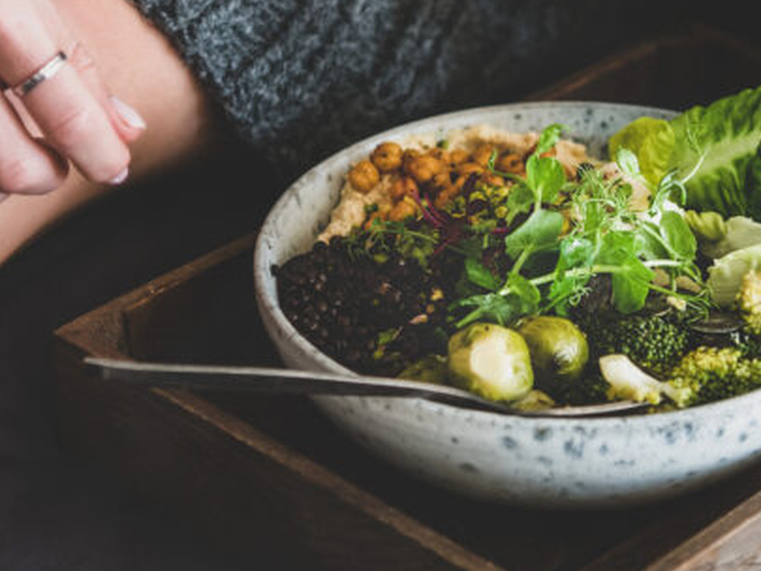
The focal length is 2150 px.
The salad bowl seen at (x=543, y=436) and the metal spoon seen at (x=318, y=387) sit about 2.8 inches from each other.
The picture puts the salad bowl seen at (x=543, y=436) at a depth of 25.9 inches.
The z-distance from the camera to the metal spoon is 26.2 inches.
